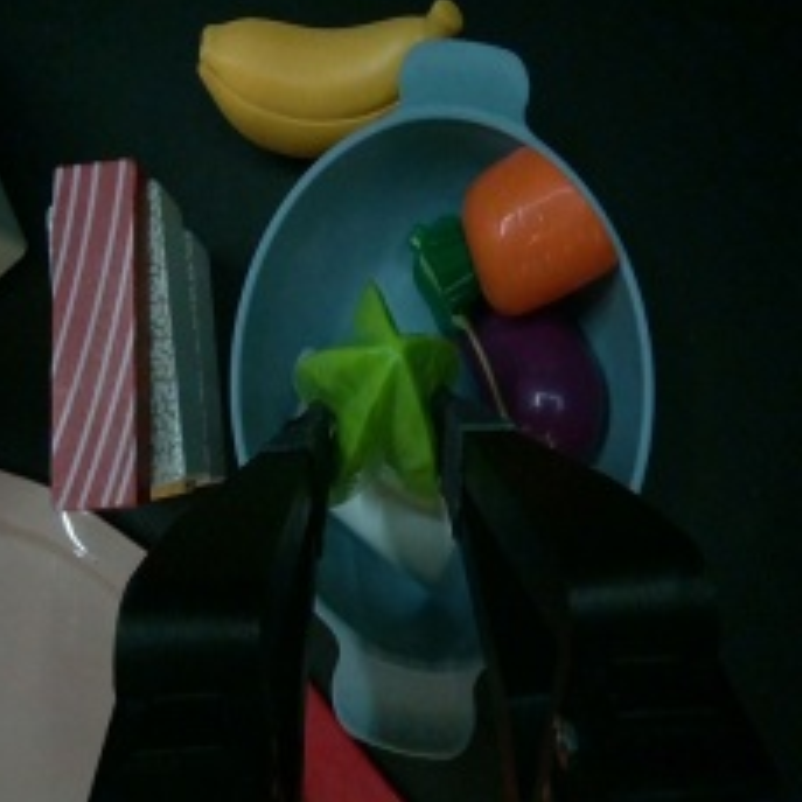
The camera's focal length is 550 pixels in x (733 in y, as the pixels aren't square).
1. To swap the banana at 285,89 and the striped block at 99,211, which way should someone at the camera slide the banana, left or right?
A. left B. right
A
2. Taking image rows numbered from the bottom, is the row of the banana minus the row of the striped block at 99,211 positive or negative?
A. positive B. negative
A
3. Would 'it's to the left of the banana' be a correct hint for locating the striped block at 99,211 in this photo?
A. yes B. no
A
